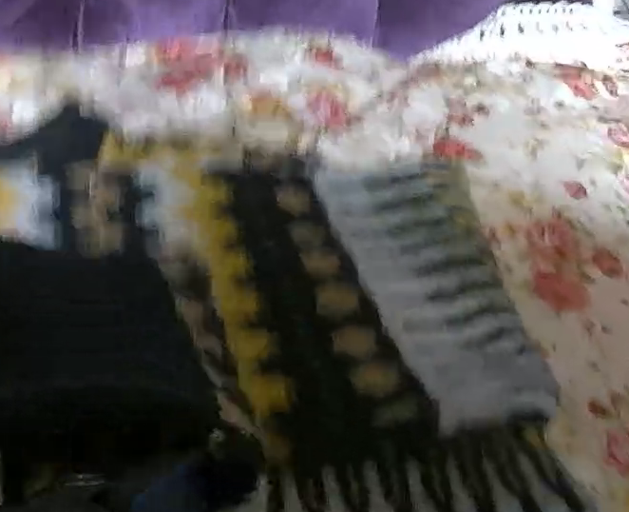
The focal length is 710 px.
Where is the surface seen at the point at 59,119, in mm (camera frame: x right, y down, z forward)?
(-101, -53, 261)

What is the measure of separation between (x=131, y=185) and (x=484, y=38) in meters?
0.276

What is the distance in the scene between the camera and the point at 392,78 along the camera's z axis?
36.7 cm

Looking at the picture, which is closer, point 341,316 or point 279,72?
point 341,316

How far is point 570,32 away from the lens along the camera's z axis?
443mm

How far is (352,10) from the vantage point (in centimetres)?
40.3

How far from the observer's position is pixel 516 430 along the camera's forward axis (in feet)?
0.556

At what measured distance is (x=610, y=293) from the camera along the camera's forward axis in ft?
0.783

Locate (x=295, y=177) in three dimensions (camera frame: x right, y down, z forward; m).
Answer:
(-0.007, -0.027, 0.248)

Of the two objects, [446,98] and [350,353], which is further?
[446,98]

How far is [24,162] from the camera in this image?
23.1cm

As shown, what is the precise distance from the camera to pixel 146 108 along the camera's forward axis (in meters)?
0.305

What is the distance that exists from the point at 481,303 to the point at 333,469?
7.4 centimetres

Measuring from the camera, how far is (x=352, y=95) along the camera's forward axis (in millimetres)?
336

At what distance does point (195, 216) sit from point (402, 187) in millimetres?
74

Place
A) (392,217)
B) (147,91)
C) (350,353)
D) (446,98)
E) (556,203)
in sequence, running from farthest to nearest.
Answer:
(446,98) → (147,91) → (556,203) → (392,217) → (350,353)

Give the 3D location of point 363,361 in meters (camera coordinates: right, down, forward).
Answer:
(0.013, 0.027, 0.183)

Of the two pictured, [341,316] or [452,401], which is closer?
[452,401]

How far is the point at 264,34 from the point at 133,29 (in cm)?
7.2

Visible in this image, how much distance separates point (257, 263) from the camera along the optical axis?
0.210m

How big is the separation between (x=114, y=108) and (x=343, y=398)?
0.187 meters

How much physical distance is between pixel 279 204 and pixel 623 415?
5.08 inches

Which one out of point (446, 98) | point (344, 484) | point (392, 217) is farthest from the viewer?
point (446, 98)
